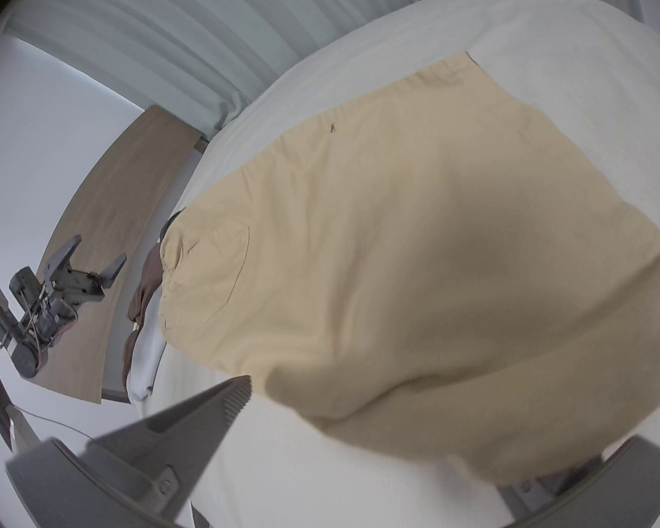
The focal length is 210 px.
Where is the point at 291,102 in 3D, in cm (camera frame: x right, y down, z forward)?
(-9.5, -37.9, 42.8)

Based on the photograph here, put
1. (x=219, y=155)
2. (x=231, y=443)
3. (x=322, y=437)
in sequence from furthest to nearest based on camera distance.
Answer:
(x=219, y=155), (x=231, y=443), (x=322, y=437)

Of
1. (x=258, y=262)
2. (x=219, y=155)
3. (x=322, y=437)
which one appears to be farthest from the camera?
(x=219, y=155)

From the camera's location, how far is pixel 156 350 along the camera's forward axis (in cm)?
32.6

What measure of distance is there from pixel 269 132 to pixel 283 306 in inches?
15.50

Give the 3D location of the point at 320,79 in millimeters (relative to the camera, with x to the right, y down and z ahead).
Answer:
(-28, -420, 396)

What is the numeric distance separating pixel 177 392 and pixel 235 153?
558mm

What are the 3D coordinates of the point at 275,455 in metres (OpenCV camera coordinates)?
(-0.041, 0.135, 0.116)

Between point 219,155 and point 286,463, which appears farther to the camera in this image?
point 219,155

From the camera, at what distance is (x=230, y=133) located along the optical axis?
2.640 feet

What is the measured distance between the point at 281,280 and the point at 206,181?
0.607m

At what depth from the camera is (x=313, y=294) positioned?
0.158 metres

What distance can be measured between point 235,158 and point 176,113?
1.004 meters

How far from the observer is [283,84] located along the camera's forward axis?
26.53 inches

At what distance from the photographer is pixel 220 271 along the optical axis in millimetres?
272

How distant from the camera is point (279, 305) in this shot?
7.13 inches

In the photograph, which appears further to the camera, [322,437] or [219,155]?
[219,155]

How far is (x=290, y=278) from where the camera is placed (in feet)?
0.609

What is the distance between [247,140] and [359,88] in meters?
0.362

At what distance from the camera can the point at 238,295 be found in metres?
0.229

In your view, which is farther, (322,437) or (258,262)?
(258,262)

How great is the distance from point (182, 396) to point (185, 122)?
4.722 ft

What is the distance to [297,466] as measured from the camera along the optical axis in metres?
0.103
